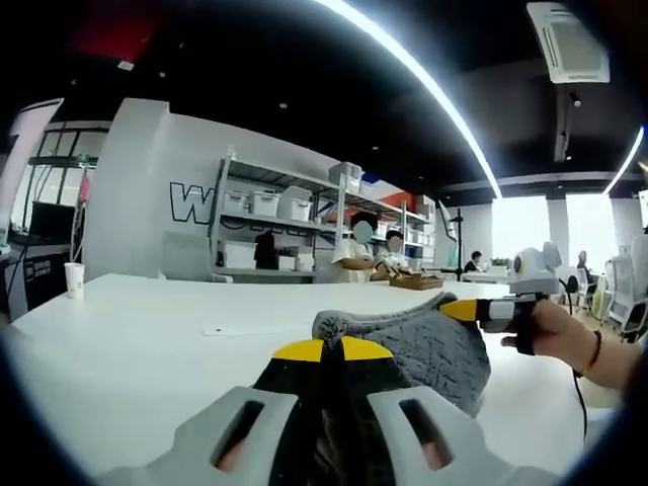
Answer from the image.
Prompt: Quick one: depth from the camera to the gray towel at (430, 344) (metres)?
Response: 0.17 metres.

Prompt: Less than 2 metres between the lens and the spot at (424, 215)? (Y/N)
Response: N.

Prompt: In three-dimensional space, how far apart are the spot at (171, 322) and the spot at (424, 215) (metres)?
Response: 5.07 metres.

